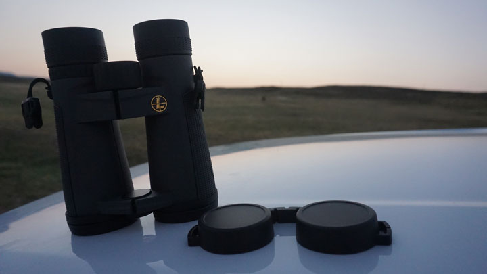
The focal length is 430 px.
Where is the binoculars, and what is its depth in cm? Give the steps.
Position in the image: (126, 99)
Endpoints: (101, 32), (158, 220)
Span in pixels = √((158 - 101)² + (220 - 32)²) = 196 px
Physical span ≈ 14.9 cm
Distance from the camera = focal length × physical span / span in pixels = 430 × 14.9 / 196 = 32.7 cm
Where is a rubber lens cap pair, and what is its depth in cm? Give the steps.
Position in the image: (308, 219)
Endpoints: (188, 233), (389, 227)
Span in pixels = √((389 - 188)² + (233 - 227)²) = 201 px
Physical span ≈ 12.6 cm
Distance from the camera = focal length × physical span / span in pixels = 430 × 12.6 / 201 = 27.0 cm
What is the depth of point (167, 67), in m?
0.329
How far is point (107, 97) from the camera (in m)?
0.320
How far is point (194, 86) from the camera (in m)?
0.337
